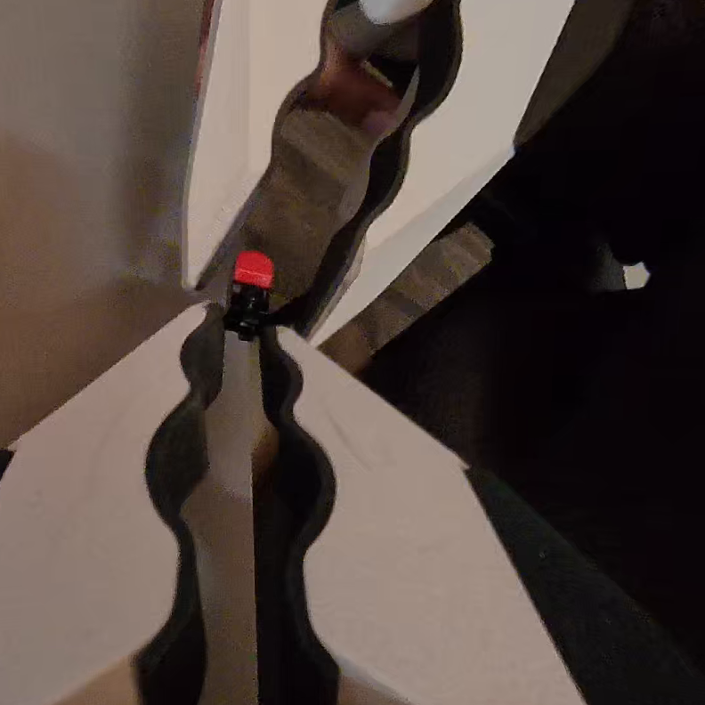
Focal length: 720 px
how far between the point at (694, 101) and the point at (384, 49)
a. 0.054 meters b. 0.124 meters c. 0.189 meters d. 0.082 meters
c
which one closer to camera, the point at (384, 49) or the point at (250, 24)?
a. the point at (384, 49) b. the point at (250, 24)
b
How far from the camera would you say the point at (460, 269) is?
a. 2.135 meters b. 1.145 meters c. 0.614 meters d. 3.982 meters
a
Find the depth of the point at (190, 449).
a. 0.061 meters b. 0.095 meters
b
